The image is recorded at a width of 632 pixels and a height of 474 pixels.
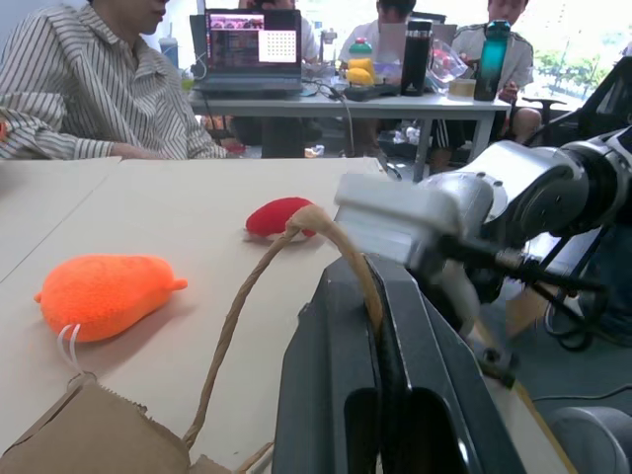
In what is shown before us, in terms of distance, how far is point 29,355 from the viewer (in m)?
0.284

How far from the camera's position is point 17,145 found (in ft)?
2.509

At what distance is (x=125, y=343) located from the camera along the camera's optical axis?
297 mm

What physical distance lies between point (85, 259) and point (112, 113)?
0.648 m

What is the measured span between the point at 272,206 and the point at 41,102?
0.691 metres

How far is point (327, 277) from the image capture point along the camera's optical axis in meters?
0.077

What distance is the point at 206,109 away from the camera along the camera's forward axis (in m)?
1.042

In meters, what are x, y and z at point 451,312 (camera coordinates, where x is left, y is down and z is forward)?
(-0.071, 0.038, 0.204)

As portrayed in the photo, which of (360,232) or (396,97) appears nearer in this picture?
(360,232)

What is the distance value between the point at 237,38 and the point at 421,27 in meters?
0.530

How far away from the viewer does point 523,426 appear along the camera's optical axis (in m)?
0.250

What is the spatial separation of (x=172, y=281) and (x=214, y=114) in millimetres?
822

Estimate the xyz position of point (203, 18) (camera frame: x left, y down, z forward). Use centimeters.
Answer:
(33.0, -65.5, 113.6)

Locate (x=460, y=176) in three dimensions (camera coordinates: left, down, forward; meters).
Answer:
(-0.091, -0.040, 0.243)

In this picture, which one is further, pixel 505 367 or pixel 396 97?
pixel 396 97

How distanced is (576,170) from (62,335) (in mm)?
379

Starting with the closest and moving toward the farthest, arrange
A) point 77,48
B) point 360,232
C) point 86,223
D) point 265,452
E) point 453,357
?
1. point 453,357
2. point 360,232
3. point 265,452
4. point 86,223
5. point 77,48

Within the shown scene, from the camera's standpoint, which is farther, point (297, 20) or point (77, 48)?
point (297, 20)

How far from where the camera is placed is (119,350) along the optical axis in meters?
0.291

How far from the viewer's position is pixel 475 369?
6.3 cm

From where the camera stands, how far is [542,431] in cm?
24.6

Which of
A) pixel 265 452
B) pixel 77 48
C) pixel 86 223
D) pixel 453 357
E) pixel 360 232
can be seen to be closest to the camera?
pixel 453 357

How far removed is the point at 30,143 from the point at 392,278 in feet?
3.044
